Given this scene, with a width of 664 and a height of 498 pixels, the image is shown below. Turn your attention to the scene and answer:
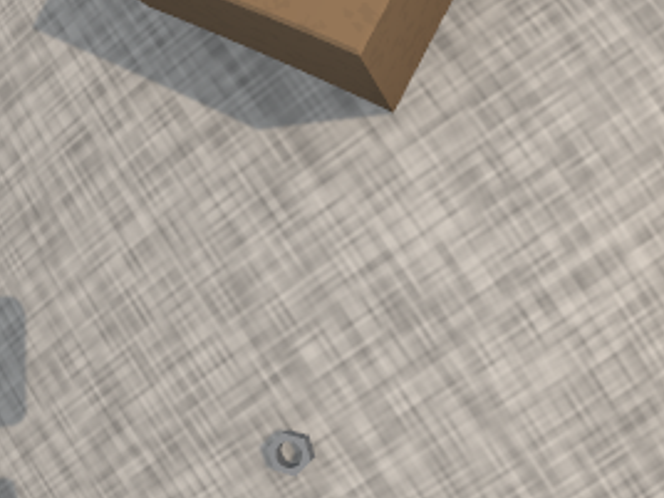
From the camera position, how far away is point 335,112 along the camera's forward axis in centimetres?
18.4

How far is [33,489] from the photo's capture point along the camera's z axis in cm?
19.7

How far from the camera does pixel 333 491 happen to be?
180 mm

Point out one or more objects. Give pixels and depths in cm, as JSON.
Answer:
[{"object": "nut", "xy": [281, 459], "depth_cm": 18.0}]

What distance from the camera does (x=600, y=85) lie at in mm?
171
